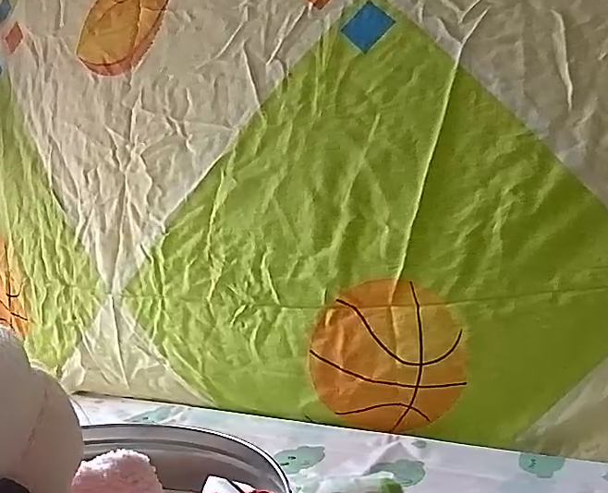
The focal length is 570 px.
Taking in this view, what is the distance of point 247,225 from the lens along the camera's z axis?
538mm

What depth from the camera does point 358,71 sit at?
1.585ft

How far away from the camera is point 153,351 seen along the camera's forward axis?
0.611 m

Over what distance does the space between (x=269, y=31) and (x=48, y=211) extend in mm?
353

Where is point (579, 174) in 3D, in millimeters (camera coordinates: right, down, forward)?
(208, -66, 404)

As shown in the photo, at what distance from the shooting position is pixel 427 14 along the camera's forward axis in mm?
454

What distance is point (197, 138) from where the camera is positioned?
561mm

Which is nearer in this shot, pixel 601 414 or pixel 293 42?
pixel 601 414

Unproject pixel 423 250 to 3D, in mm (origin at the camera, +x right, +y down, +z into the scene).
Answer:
(97, 2, 462)

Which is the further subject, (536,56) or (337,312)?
(337,312)

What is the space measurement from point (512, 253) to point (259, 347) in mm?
255

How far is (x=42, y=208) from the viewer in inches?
26.55

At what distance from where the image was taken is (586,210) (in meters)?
0.403

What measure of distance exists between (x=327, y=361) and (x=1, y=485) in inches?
15.35

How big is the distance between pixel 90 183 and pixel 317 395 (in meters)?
0.359

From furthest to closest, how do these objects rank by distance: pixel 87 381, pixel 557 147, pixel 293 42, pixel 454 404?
pixel 87 381, pixel 293 42, pixel 454 404, pixel 557 147

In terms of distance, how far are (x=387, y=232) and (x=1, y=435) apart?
37.2 cm

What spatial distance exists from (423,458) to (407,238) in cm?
18.7

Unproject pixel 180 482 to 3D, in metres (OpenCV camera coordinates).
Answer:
(-0.087, 0.156, 0.356)

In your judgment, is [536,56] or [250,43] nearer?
[536,56]

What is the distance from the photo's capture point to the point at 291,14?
511 millimetres

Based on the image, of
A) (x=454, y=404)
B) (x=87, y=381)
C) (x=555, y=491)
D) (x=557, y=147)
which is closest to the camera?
(x=555, y=491)

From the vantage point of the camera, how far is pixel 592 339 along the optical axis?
1.356 ft
